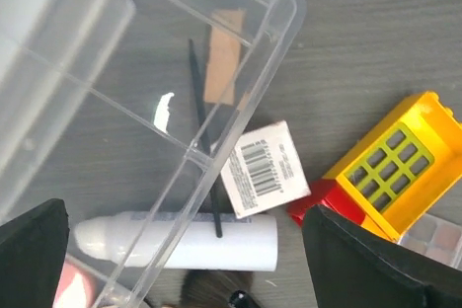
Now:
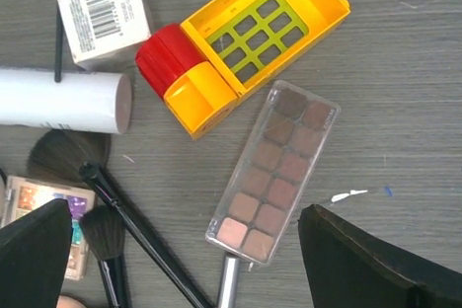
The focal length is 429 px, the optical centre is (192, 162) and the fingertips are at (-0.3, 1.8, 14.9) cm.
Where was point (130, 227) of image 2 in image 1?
out of view
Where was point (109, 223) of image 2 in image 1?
out of view
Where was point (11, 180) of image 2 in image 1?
out of view
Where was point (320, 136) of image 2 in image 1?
[451, 256]
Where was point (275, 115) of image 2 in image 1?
[409, 239]
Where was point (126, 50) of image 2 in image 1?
[282, 201]
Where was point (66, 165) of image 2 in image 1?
[218, 298]
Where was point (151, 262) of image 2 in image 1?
out of view
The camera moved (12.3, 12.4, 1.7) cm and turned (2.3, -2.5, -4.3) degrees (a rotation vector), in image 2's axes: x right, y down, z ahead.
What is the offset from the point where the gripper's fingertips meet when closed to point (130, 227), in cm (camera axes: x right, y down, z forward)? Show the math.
Match in image 1: out of view, so can't triangulate
Depth by eye ≈ 32.2 cm
Right of the camera = (x - centre x) · depth / focal length = (130 - 192) · 32.2 / 429 = -4.7 cm
Down from the camera = (y - centre y) · depth / focal length = (227 - 162) · 32.2 / 429 = 4.9 cm
From the fingertips = (right, down, depth) - fingertips = (-4.7, 4.9, 32.2) - (-0.3, 1.8, 14.9) = (-4.4, 3.1, 17.3) cm
Between the fingers? no
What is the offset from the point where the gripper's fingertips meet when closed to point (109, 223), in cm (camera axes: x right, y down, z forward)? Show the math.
Match in image 1: out of view, so can't triangulate
Depth by eye ≈ 32.0 cm
Right of the camera = (x - centre x) · depth / focal length = (109 - 192) · 32.0 / 429 = -6.2 cm
Down from the camera = (y - centre y) · depth / focal length = (223 - 162) · 32.0 / 429 = 4.6 cm
From the fingertips = (right, down, depth) - fingertips = (-6.2, 4.6, 32.0) - (-0.3, 1.8, 14.9) = (-5.9, 2.8, 17.1) cm
Between the fingers? no
